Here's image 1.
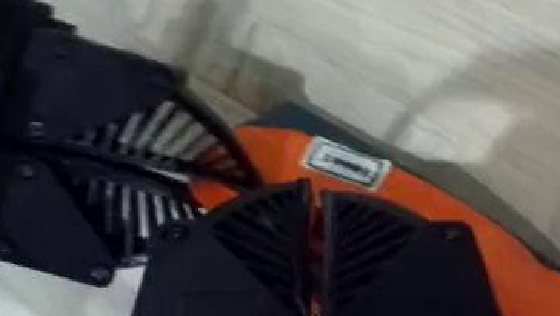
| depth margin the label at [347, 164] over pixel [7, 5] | 5.7 centimetres |
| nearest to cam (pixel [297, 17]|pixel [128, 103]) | Pixel [128, 103] |
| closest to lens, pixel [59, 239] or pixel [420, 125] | Pixel [59, 239] |
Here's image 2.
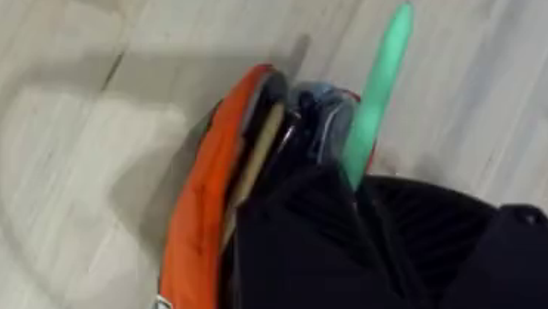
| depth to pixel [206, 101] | 37.6 centimetres |
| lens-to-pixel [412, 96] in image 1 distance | 28.9 centimetres |
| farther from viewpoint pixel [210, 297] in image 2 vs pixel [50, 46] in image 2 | Pixel [50, 46] in image 2 |
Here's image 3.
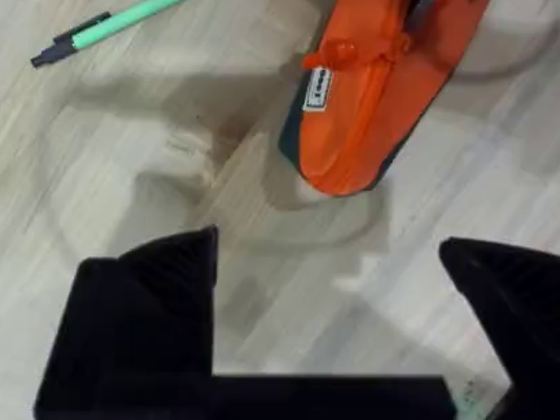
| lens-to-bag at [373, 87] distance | 27.9 centimetres |
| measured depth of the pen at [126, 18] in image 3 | 33.4 centimetres |
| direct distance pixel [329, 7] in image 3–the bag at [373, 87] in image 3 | 11.5 centimetres |
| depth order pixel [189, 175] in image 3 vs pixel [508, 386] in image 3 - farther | Pixel [508, 386] in image 3 |
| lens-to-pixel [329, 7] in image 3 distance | 36.2 centimetres |
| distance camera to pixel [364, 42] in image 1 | 29.7 centimetres |
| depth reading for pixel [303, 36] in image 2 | 39.3 centimetres |
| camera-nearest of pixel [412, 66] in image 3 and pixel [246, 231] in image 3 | Pixel [412, 66] in image 3 |
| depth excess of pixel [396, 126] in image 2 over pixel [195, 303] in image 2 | 12.4 centimetres |
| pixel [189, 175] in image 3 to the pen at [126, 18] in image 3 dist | 11.7 centimetres |
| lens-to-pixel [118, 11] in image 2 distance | 36.6 centimetres |
